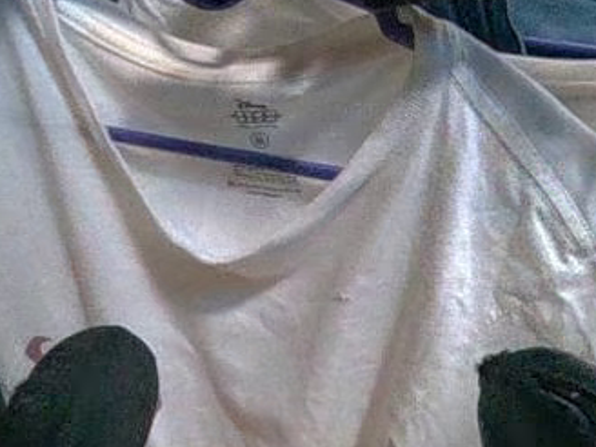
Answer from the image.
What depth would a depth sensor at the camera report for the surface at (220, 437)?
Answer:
443 millimetres.
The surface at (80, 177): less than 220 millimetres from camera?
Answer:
Nope.
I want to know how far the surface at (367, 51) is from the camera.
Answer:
329 millimetres.
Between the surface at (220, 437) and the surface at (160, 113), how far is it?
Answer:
205 millimetres.
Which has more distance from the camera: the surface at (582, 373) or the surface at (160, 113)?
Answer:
The surface at (160, 113).
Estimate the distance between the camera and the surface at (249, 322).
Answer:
393 millimetres.
